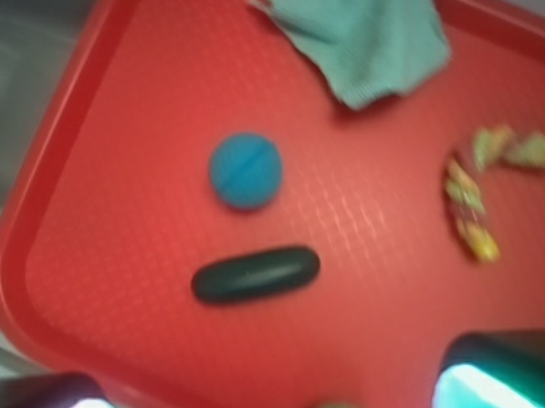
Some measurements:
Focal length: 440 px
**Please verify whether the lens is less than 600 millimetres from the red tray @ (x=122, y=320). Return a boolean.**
true

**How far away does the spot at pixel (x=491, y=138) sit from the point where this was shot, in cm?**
24 centimetres

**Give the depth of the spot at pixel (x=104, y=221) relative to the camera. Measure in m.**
0.26 metres

